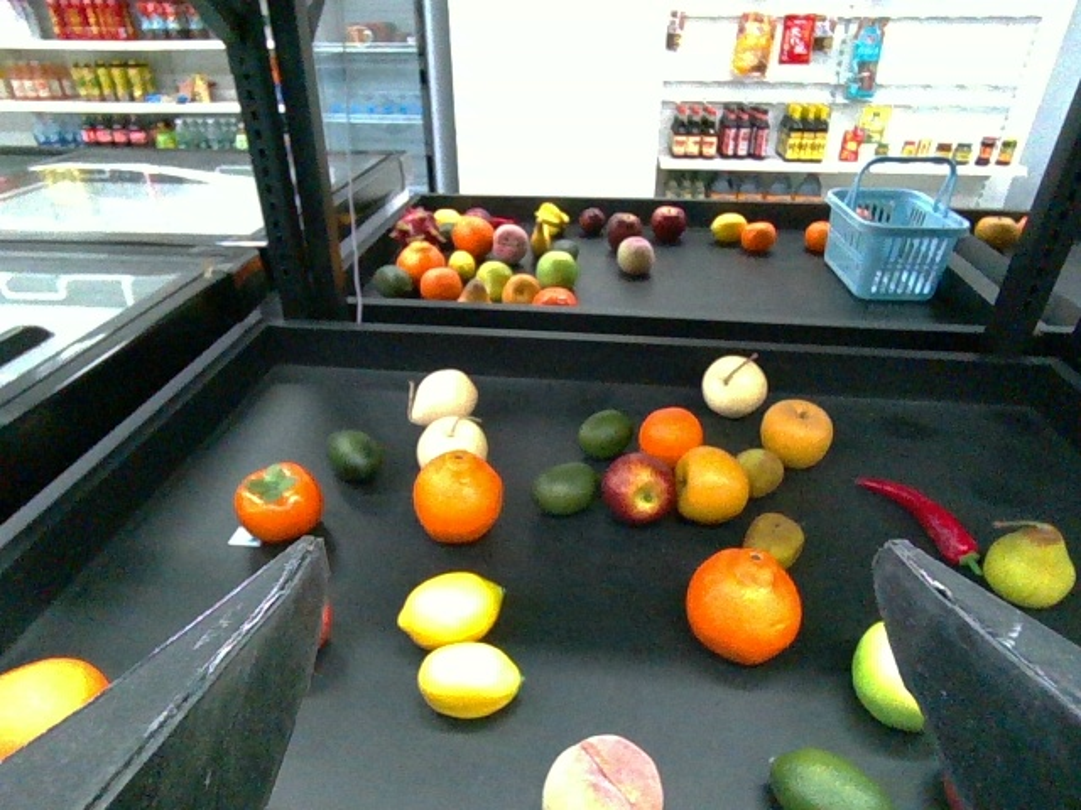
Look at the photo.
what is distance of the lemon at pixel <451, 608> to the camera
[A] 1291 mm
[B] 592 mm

B

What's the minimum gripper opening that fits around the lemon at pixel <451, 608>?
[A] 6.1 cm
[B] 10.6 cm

A

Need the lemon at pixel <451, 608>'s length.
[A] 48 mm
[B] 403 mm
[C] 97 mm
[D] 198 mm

C

